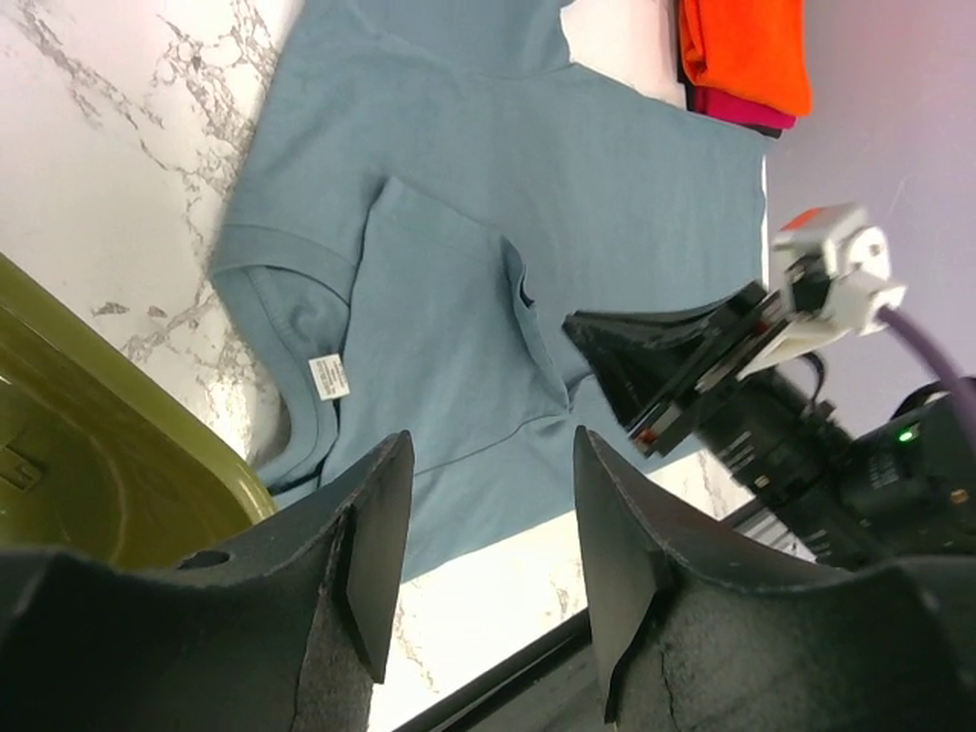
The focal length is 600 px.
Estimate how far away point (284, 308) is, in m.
0.352
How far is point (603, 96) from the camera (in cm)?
54.4
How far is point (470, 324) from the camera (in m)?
0.450
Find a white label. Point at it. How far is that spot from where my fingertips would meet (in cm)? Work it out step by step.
Where the fingertips would meet: at (489, 443), depth ≈ 14.9 cm
White label: at (327, 369), depth ≈ 35.6 cm
Ahead = object depth - fingertip depth = 35.6 - 14.9 = 20.7 cm
Right of the fingertips ≈ -9.9 cm
Down from the fingertips ≈ -1.8 cm
Total distance = √(ahead² + right² + down²) = √(20.7² + (-9.9)² + (-1.8)²) = 23.0 cm
